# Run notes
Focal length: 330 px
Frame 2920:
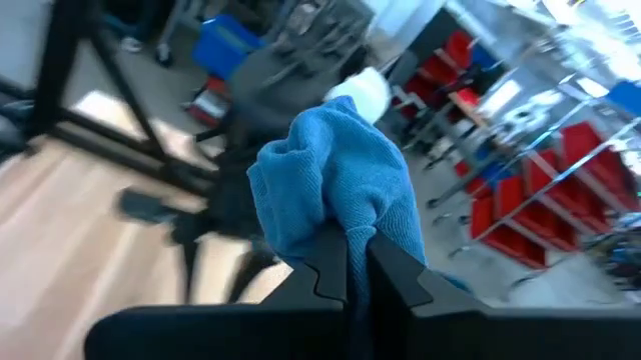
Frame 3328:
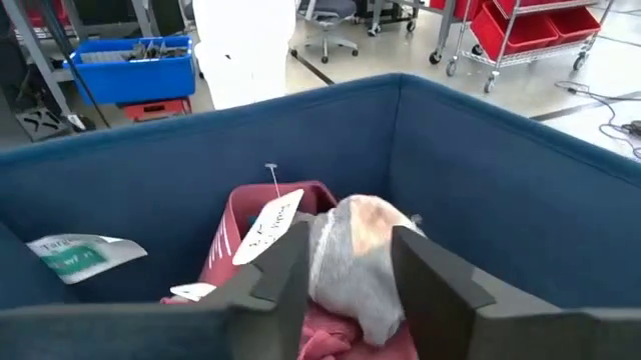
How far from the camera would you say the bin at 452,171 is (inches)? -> 8.3
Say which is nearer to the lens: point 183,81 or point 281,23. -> point 281,23
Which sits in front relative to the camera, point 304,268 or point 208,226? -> point 304,268
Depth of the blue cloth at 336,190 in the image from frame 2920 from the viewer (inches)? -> 4.2
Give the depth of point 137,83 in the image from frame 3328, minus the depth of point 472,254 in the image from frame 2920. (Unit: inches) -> -64.9
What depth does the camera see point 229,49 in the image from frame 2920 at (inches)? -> 72.4
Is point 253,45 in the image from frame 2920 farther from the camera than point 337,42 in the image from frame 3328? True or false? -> False.
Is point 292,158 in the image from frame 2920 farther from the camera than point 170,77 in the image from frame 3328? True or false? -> False.
